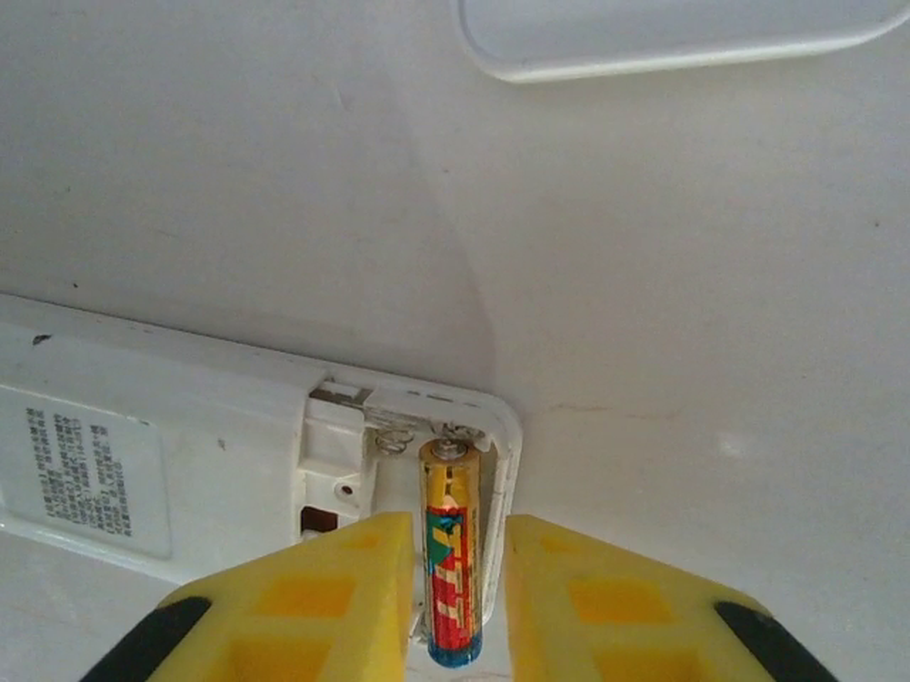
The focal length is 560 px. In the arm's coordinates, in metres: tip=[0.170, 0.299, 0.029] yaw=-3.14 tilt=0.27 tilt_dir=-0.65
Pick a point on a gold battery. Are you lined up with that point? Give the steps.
Gold battery: at (452, 561)
Spot straight below the gripper: (460, 540)
Offset right in the image ≈ -0.001 m
Offset up in the image ≈ -0.004 m
Image right, in the arm's axes = (cos(yaw), sin(yaw)) = (cos(-3.14), sin(-3.14)) = (-1.000, -0.002)
Image up, in the arm's axes = (-sin(yaw), cos(yaw)) = (0.002, -1.000)
Move = offset right × image right + offset up × image up = -0.001 × (-1.000, -0.002) + (-0.004) × (0.002, -1.000) = (0.001, 0.004) m
Target = tip + move = (0.170, 0.299) + (0.001, 0.004) = (0.171, 0.303) m
Distance to move = √(0.001² + 0.004²) = 0.004 m
Lined up (within 0.02 m)? 0.004 < 0.02, so yes
